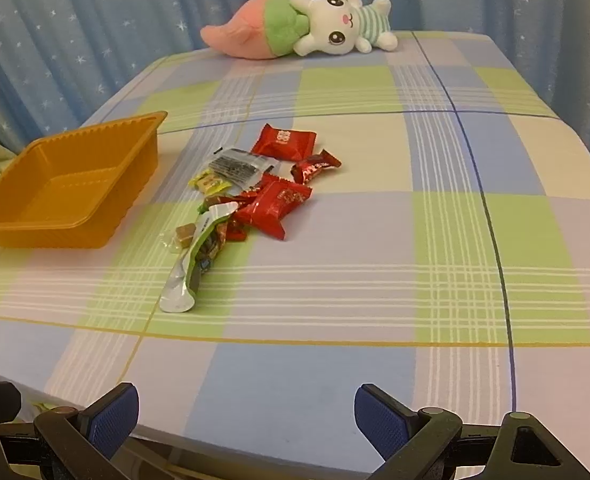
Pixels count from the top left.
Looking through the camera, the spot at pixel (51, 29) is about eighty-nine centimetres away.
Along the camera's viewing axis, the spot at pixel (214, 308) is thirty-two centimetres out.
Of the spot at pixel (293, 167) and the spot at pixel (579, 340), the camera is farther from the spot at pixel (293, 167).
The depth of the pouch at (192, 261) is thirty-two centimetres.
